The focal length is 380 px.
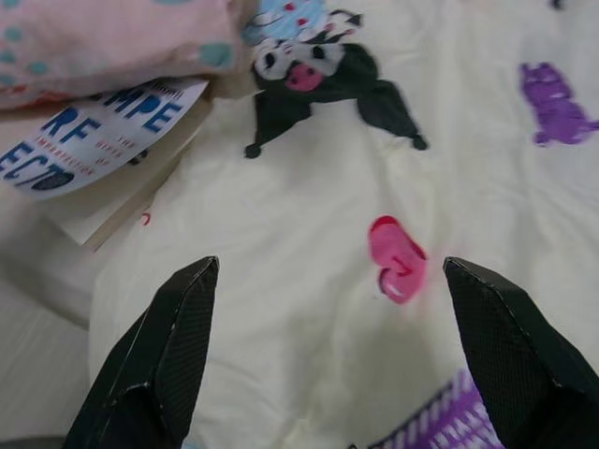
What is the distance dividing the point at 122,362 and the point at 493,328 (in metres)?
0.08

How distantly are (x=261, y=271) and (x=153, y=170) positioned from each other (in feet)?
0.50

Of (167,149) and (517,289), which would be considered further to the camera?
(167,149)

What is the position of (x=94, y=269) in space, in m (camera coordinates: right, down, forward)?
(-0.193, 0.047, 0.355)

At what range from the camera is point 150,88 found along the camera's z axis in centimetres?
36.8

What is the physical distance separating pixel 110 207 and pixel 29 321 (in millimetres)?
144

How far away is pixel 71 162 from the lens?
13.32 inches

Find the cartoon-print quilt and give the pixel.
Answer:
(309, 235)

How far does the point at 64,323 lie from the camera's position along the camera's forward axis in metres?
0.37

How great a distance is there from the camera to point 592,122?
1.376ft

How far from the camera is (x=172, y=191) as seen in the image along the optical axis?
1.089 ft

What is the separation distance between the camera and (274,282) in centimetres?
30.4

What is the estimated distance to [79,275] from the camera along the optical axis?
35.6 centimetres

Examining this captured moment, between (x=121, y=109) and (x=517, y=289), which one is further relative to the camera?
(x=121, y=109)

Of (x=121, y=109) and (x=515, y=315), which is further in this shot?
(x=121, y=109)

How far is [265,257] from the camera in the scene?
31.5cm

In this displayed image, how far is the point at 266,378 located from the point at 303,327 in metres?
0.04

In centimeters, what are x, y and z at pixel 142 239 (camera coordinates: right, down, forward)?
(-13.6, 1.7, 32.8)
